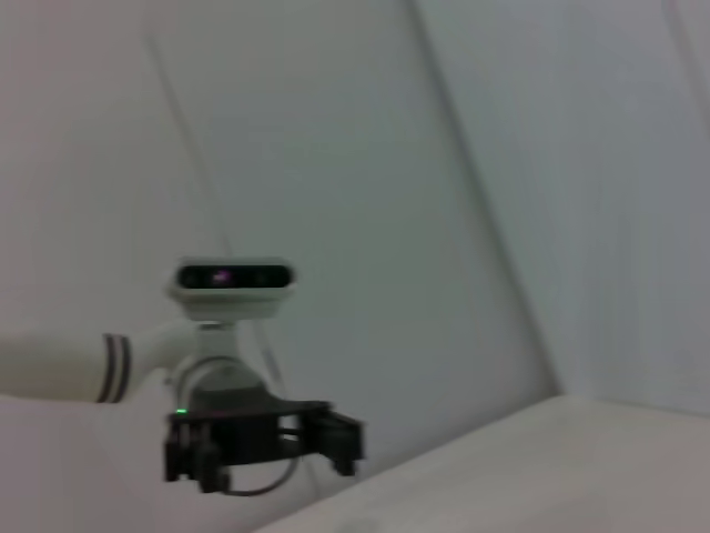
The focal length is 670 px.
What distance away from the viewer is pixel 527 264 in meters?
0.89

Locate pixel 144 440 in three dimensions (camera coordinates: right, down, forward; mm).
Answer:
(-264, 208, 821)

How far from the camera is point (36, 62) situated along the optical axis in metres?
0.81

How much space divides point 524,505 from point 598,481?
0.07 meters

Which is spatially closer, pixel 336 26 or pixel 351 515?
pixel 351 515

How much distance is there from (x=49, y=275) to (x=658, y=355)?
0.70 meters

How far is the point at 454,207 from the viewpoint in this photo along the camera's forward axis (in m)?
0.92

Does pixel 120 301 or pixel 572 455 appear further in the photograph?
pixel 120 301

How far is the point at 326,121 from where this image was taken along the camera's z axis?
2.945ft

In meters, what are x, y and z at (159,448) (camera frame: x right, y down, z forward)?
(-0.248, 0.219, 0.827)

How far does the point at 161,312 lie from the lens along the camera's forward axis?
83.0cm

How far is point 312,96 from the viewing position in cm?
89.6

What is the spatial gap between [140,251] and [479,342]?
45.7 centimetres

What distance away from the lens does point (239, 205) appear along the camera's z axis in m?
0.86

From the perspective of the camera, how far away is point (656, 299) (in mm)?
697

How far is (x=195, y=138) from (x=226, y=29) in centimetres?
14.9

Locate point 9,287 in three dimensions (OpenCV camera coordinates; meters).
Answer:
(-0.412, 0.021, 0.791)

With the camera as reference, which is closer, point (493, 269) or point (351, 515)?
point (351, 515)

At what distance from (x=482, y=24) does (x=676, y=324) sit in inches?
16.28

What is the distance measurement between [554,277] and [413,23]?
1.316 ft

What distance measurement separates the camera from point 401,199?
90.7 centimetres
